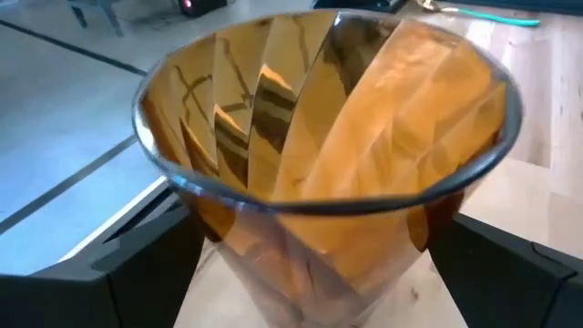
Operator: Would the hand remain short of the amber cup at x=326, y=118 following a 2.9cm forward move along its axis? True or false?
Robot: True.
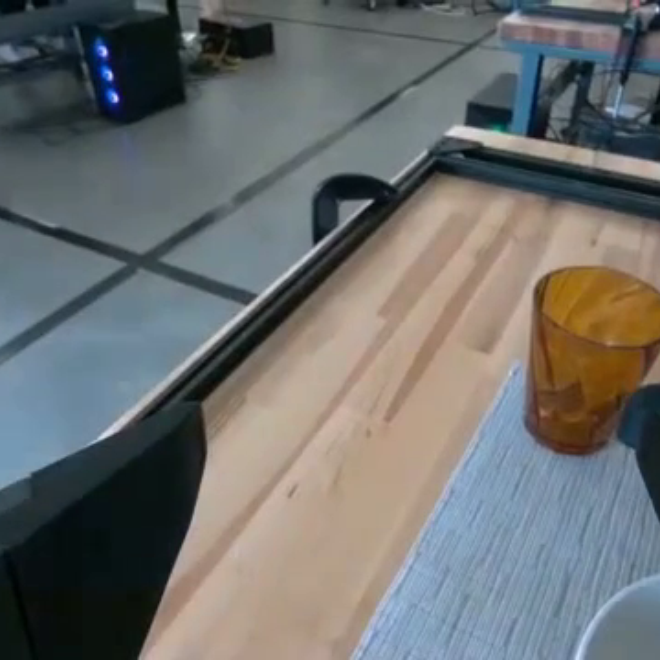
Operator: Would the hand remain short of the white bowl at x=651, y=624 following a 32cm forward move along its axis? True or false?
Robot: False.
